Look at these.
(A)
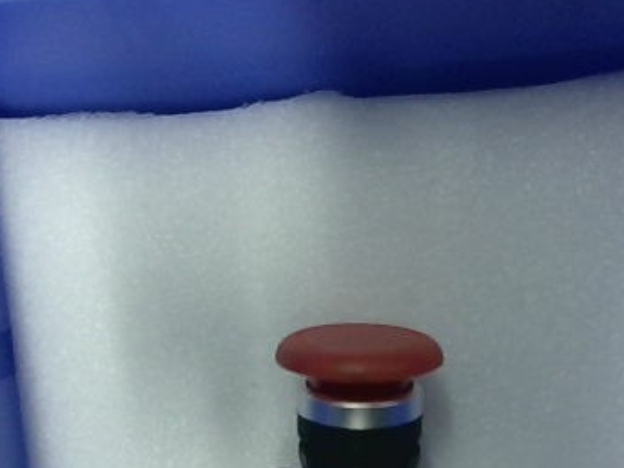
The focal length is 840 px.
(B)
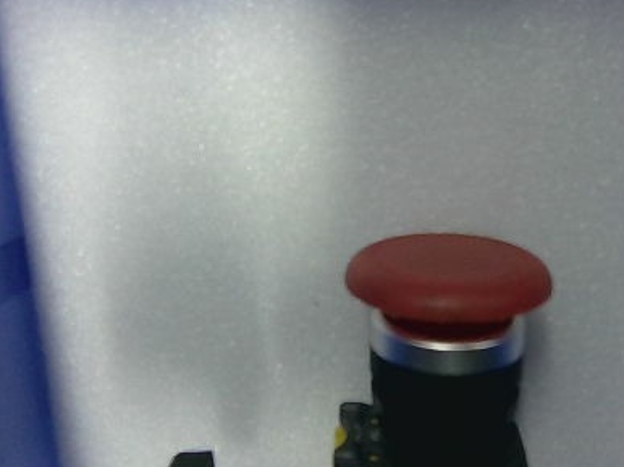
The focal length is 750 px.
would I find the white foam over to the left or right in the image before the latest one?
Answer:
Right.
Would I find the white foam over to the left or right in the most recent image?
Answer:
Right.
